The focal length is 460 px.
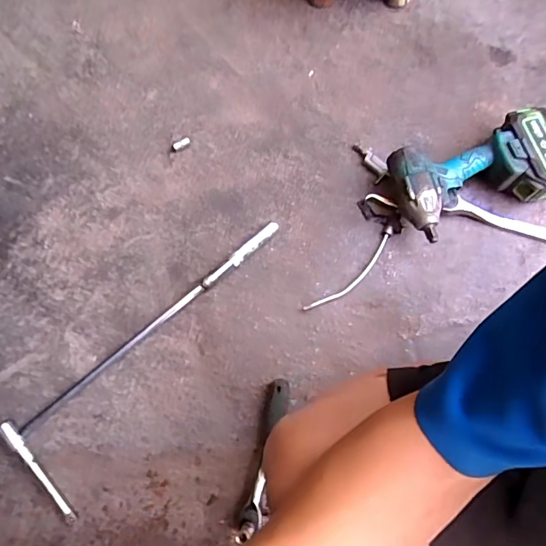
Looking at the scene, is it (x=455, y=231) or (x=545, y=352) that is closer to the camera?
(x=545, y=352)

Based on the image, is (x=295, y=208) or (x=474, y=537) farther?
(x=295, y=208)

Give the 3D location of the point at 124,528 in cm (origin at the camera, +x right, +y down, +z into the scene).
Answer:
(-20.1, 34.6, 64.7)

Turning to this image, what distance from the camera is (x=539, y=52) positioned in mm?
798

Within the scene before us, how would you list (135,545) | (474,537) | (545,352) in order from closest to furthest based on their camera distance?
(545,352), (474,537), (135,545)

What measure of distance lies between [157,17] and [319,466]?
2.897ft

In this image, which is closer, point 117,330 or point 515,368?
point 515,368

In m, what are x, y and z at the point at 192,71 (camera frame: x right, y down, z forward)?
(-0.151, -0.379, 0.848)

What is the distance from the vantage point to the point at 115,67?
33.93 inches

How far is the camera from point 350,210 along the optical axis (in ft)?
2.345

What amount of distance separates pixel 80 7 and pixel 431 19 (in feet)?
2.306

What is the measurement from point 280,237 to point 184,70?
394 mm

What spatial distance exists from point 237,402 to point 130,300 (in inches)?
8.85

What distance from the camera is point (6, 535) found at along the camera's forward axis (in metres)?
0.655

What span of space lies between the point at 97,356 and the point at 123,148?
359mm

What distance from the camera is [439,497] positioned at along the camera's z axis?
0.297 metres

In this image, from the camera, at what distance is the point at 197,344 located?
0.685m

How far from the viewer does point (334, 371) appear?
67.4 cm

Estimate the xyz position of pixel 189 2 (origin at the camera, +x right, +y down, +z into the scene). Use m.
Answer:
(-0.166, -0.538, 0.887)

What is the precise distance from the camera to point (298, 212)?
0.727m

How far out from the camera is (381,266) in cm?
69.8

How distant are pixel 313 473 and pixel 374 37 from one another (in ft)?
2.602

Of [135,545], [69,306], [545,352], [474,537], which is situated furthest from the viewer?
[69,306]
